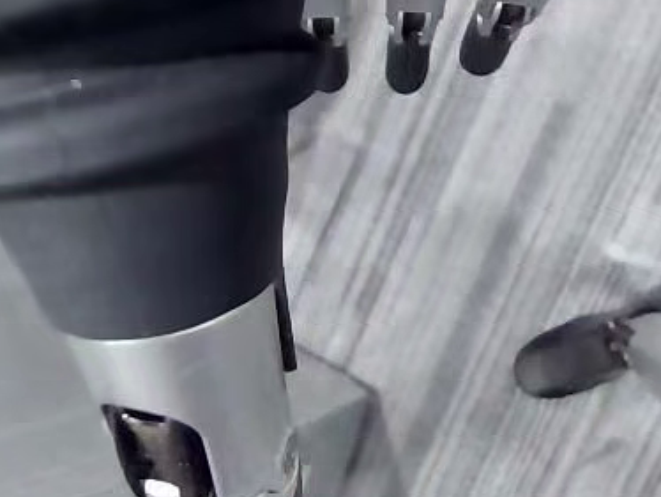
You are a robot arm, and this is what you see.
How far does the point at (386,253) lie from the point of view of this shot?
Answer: 0.682 m
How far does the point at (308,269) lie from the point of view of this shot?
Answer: 0.727 m
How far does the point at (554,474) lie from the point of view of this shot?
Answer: 0.605 m
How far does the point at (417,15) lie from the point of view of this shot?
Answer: 0.152 m
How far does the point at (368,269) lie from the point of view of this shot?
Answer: 0.693 m
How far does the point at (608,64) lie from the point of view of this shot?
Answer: 0.581 m
